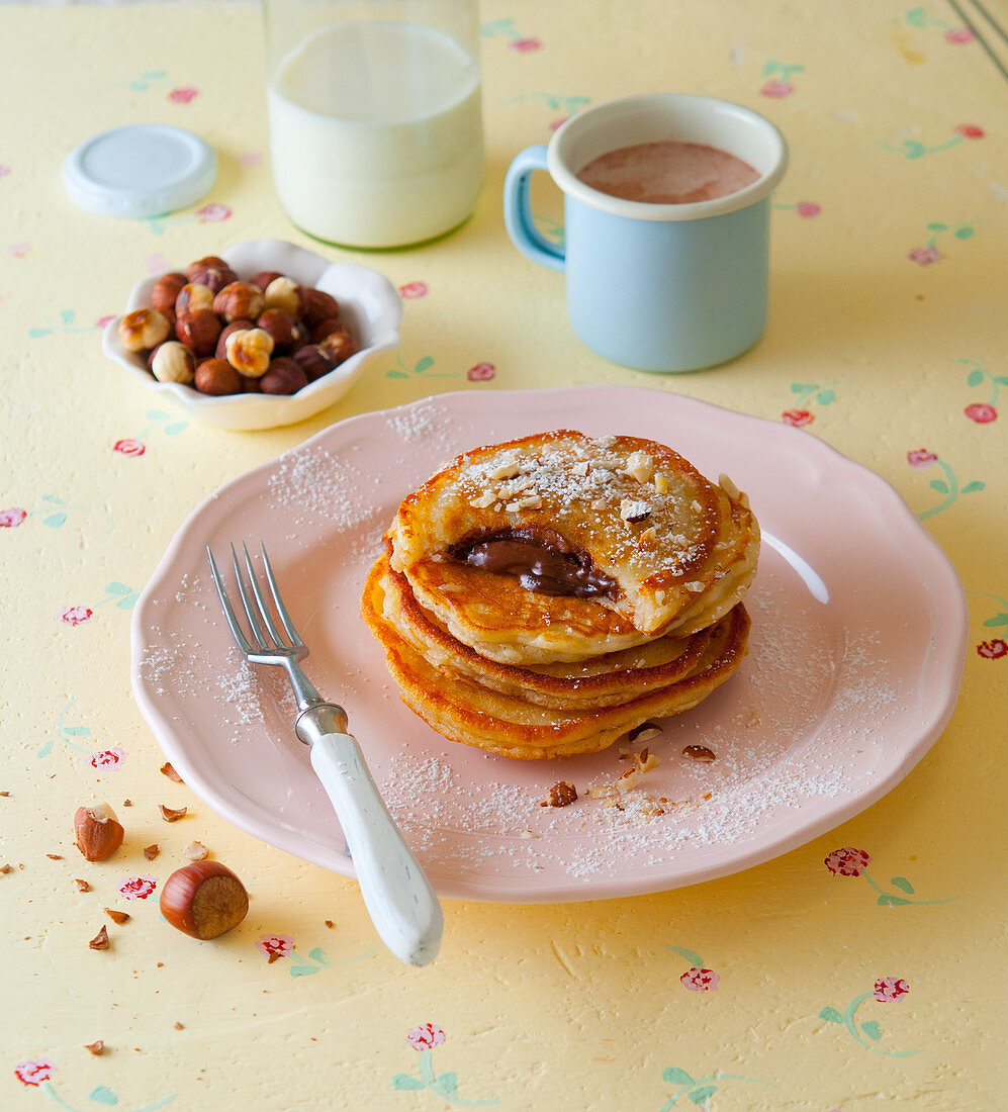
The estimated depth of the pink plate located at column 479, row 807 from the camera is 506 millimeters.
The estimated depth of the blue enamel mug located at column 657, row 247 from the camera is 624 millimeters.
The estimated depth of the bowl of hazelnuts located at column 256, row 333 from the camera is 623 millimeters.
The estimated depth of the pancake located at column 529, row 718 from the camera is 513 millimeters.
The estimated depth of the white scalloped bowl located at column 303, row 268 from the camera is 682 millimeters.
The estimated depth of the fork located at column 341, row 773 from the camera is 485 millimeters.
